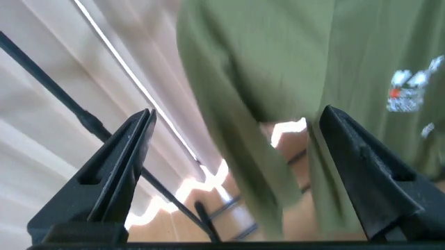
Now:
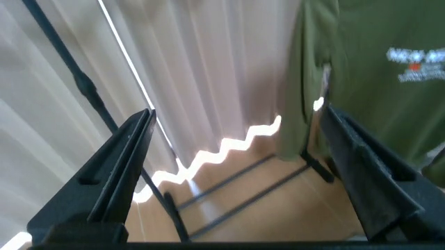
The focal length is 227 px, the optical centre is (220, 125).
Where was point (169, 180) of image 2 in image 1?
[198, 188]
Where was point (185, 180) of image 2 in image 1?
[214, 188]
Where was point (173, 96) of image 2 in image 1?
[188, 107]
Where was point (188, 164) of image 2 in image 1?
[215, 171]
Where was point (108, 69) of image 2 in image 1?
[119, 92]
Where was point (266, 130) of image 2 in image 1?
[294, 127]
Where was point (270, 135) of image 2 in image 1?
[298, 132]
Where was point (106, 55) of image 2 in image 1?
[114, 80]
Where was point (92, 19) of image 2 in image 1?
[93, 48]
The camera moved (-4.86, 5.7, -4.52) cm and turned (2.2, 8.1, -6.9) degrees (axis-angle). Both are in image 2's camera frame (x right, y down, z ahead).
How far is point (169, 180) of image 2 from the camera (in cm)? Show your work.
In image 1: (198, 188)
Lens distortion: small
Without the rotation = (198, 188) rotated by (-2.2, -8.1, 6.9) degrees = (156, 194)
Shift in y = 194 - 180 = 14 px
Pixels from centre = 194 - 125 = 69 px
Depth = (focal length * move down - pixels from centre * move ahead) / shift = (227 * 5.7 - 69 * (-4.52)) / 14 = (1293.9 - (-311.88)) / 14 = 1605.78 / 14 = 114.7 cm
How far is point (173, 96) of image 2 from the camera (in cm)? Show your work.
In image 1: (188, 107)
Lens distortion: small
Without the rotation = (188, 107) rotated by (-2.2, -8.1, 6.9) degrees = (157, 110)
Shift in x = 157 - 173 = -16 px
Pixels from centre = 157 - 220 = -63 px
Depth = (focal length * move right - pixels from centre * move ahead) / shift = (227 * (-4.86) - (-63) * (-4.52)) / (-16) = (-1103.22 - 284.76) / (-16) = -1387.98 / (-16) = 86.7 cm
